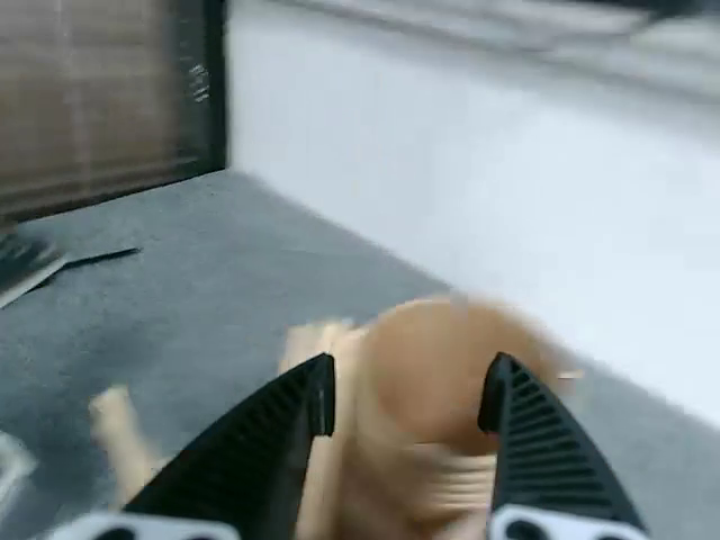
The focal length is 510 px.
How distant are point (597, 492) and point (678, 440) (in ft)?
1.235

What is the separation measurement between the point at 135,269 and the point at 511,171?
0.366 meters

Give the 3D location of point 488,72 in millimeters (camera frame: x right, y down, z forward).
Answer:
(99, -170, 435)

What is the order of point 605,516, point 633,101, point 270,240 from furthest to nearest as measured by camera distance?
1. point 270,240
2. point 633,101
3. point 605,516

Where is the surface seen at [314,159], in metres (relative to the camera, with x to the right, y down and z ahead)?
(-0.072, -0.137, 0.621)

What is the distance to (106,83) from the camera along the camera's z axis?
0.602 metres

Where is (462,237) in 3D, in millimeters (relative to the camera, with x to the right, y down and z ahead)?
(91, -33, 512)

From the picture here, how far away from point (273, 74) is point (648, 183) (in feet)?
1.442

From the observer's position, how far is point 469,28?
0.412 metres

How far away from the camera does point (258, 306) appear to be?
46.6cm

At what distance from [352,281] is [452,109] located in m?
0.191

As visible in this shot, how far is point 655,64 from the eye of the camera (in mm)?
340

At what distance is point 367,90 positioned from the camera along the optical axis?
530 mm

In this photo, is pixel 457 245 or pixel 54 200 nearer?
pixel 457 245

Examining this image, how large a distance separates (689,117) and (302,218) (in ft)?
1.333

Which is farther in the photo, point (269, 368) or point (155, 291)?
point (155, 291)

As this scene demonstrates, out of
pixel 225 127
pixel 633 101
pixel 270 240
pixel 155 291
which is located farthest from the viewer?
pixel 225 127

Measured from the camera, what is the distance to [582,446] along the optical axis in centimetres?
9.0

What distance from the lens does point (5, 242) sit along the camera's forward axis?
0.509m

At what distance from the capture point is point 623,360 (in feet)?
1.449

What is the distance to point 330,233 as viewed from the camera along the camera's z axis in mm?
593

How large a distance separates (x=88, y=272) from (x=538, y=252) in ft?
1.375

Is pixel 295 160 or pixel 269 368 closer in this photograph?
pixel 269 368
